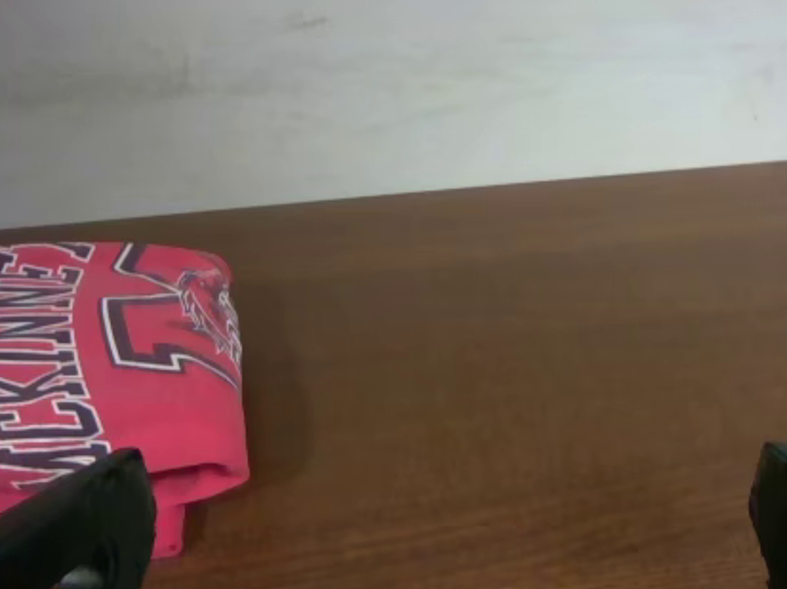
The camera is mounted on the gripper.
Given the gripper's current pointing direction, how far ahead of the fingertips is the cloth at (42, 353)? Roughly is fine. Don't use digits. Sixteen centimetres.
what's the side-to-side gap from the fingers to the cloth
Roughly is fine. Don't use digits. Left: nineteen centimetres.
